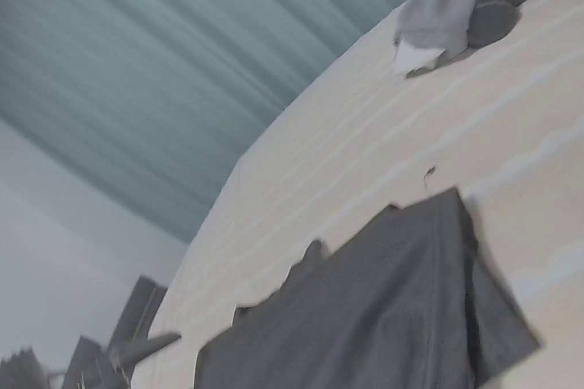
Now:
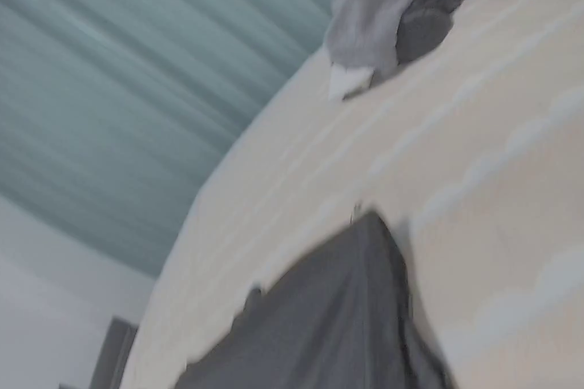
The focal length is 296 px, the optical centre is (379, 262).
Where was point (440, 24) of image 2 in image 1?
[509, 15]
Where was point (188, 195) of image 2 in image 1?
[227, 163]
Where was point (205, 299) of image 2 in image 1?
[252, 254]
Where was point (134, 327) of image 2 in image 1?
[162, 287]
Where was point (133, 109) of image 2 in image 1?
[181, 75]
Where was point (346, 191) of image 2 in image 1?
[417, 157]
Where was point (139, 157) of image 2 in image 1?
[182, 122]
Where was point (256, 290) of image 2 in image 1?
[317, 242]
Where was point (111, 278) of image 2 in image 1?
[143, 237]
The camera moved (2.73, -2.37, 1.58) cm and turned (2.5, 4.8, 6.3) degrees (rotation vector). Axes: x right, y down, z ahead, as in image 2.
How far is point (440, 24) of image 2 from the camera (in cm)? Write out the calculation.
Match in image 1: (509, 15)
Lens distortion: too large to triangulate
Depth ≈ 25.0 cm
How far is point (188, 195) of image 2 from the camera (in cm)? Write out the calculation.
Match in image 1: (227, 163)
Lens distortion: too large to triangulate
Depth ≈ 167.7 cm
